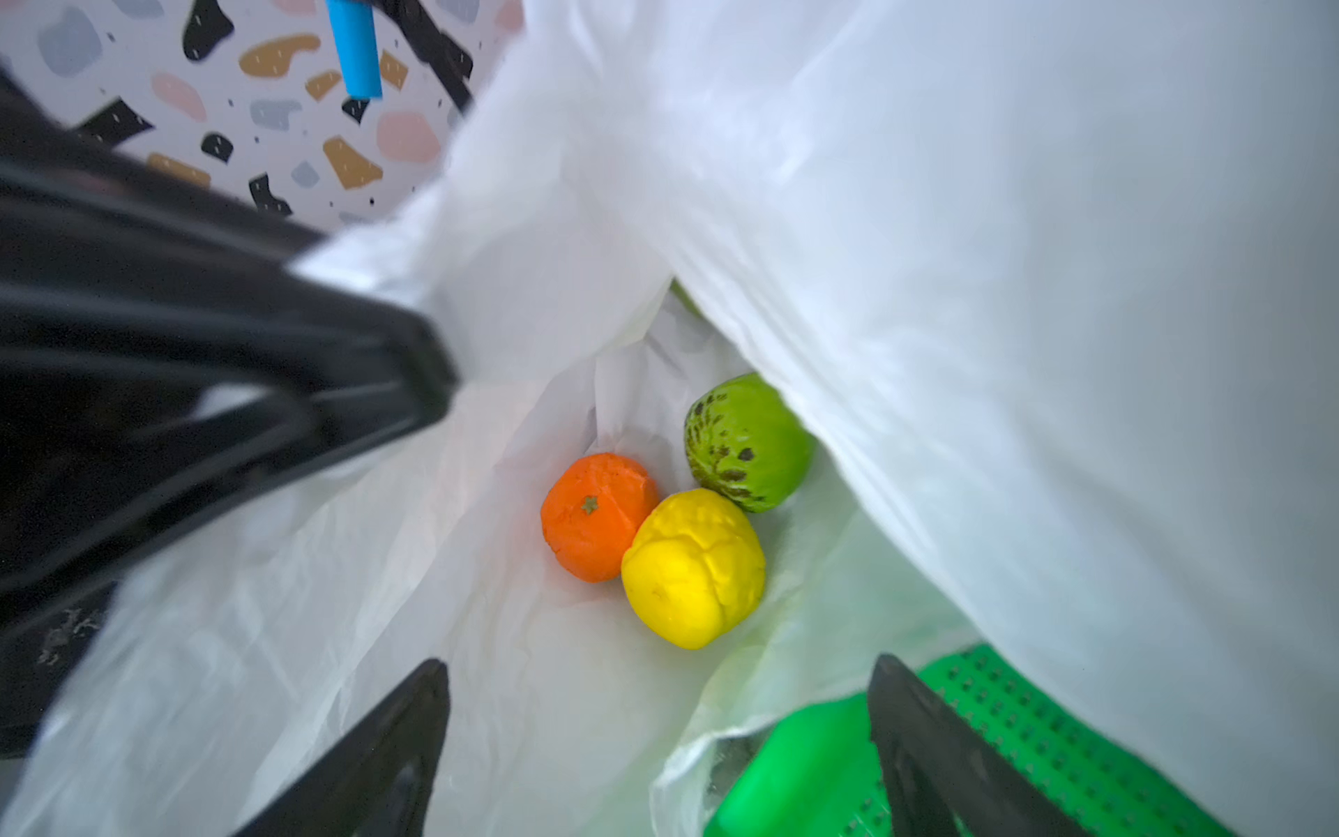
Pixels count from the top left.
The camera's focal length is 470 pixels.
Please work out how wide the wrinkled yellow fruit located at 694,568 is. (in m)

0.070 m

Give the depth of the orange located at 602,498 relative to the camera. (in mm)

262 mm

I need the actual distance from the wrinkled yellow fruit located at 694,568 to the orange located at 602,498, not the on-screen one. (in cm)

6.9 cm

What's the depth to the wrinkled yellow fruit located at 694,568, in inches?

8.6 in

